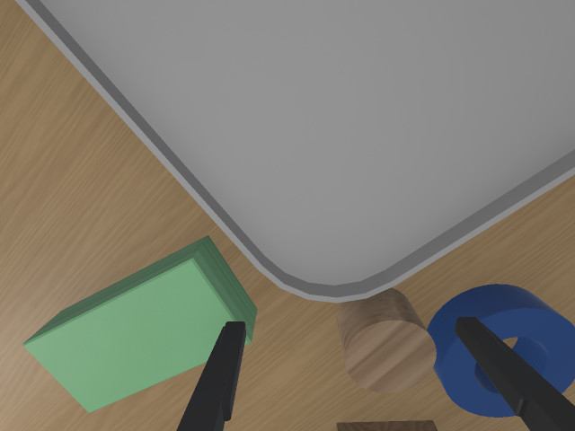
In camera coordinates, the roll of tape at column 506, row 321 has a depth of 13.0 centimeters.
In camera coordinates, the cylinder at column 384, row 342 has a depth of 12.5 centimeters.
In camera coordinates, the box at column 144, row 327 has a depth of 12.6 centimeters.
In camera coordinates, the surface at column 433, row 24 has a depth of 11.0 centimeters.
